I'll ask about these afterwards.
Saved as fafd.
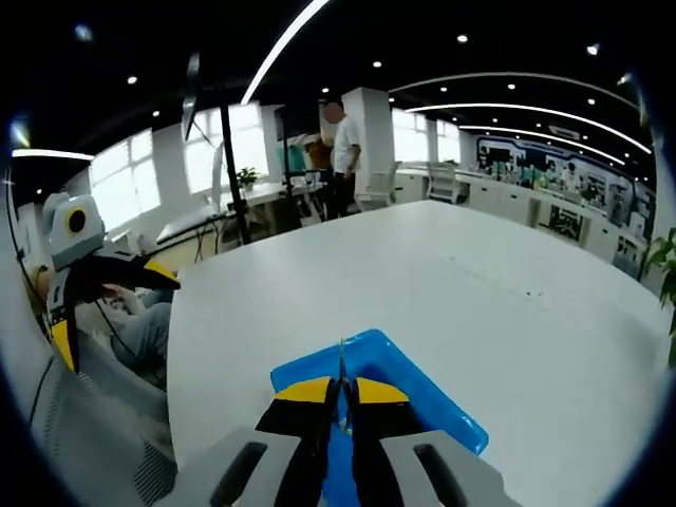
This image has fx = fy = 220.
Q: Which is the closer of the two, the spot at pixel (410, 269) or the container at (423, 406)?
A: The container at (423, 406)
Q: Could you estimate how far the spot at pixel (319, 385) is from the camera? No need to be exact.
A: 0.09 meters
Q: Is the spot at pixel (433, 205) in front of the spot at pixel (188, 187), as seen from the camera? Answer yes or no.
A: Yes
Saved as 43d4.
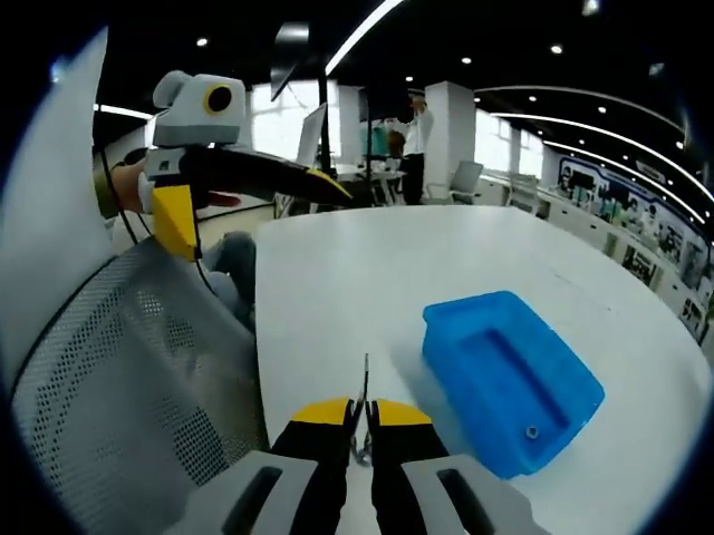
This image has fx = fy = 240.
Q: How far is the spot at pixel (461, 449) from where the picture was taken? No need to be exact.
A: 0.14 meters
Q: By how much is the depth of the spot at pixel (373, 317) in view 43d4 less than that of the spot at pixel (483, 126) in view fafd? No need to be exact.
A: 3.76 meters
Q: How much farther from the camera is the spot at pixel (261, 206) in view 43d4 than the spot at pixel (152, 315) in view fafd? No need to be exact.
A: 3.27 meters
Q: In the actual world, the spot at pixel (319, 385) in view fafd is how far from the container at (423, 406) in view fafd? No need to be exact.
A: 0.14 meters
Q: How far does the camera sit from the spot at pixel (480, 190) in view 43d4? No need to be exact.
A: 2.67 meters
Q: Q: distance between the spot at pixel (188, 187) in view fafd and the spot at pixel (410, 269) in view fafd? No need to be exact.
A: 4.08 meters
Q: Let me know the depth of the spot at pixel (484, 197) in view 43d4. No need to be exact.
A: 2.64 meters
